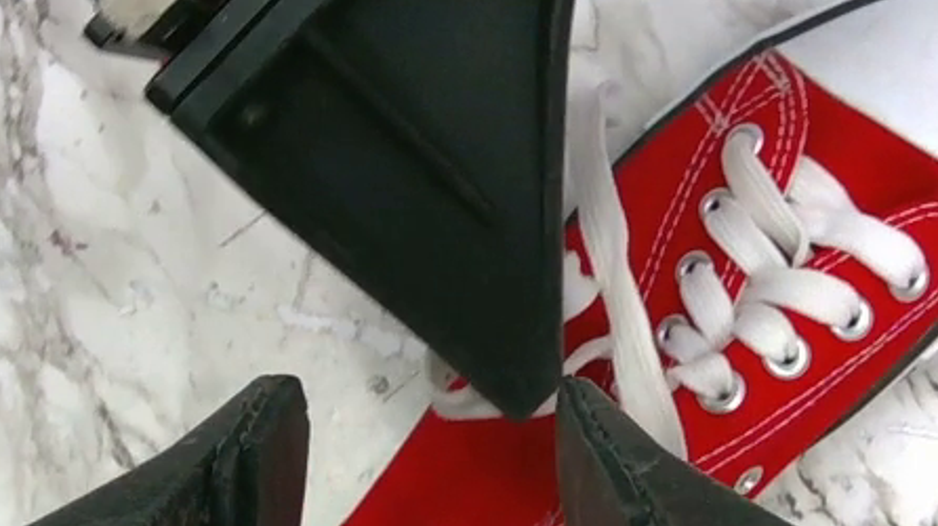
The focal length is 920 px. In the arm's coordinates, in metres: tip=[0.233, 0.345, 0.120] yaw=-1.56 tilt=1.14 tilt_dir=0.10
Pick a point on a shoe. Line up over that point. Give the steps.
Shoe: pixel (817, 217)
Going straight down, the gripper lands at: (518, 447)
Error right in the image ≈ 0.074 m
Error up in the image ≈ 0.044 m
Image right, in the arm's axes = (cos(yaw), sin(yaw)) = (cos(-1.56), sin(-1.56)) = (0.011, -1.000)
Image up, in the arm's axes = (-sin(yaw), cos(yaw)) = (1.000, 0.011)
Move = error right · image right + error up · image up = 0.074 · (0.011, -1.000) + 0.044 · (1.000, 0.011) = (0.045, -0.074) m
Goal = tip + move = (0.233, 0.345) + (0.045, -0.074) = (0.278, 0.271) m
Length of the move = √(0.045² + (-0.074)²) = 0.087 m
Already lined up (within 0.02 m)? 0.087 ≥ 0.02, so no
